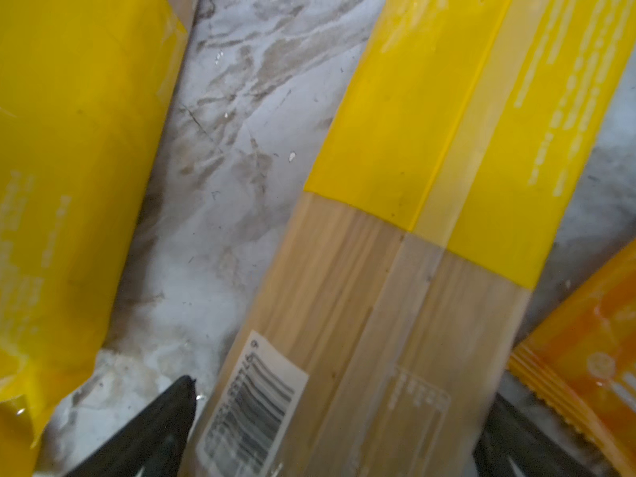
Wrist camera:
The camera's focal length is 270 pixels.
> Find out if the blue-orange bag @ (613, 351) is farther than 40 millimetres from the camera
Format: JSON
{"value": true}
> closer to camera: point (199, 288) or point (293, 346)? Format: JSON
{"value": "point (293, 346)"}
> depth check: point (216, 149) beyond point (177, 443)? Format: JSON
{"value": true}
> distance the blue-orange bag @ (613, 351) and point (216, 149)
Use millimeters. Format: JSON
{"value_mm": 163}
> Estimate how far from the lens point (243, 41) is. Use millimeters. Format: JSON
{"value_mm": 126}
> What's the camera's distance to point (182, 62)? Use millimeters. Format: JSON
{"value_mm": 130}
